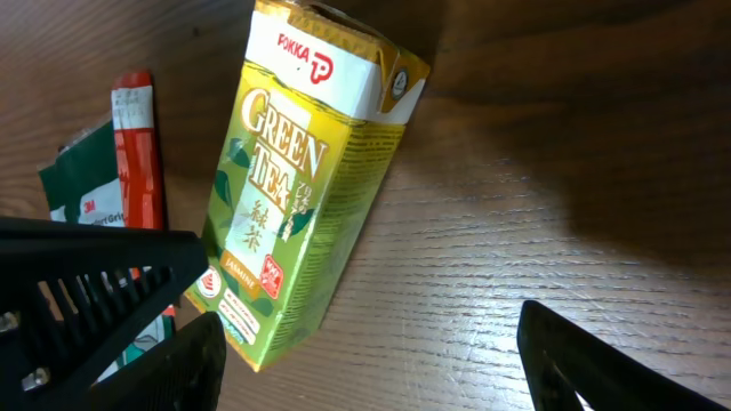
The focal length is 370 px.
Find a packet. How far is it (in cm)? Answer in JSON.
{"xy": [331, 86], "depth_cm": 11.0}
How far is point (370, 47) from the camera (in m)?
0.103
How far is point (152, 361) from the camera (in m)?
0.069
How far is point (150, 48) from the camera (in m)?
0.218
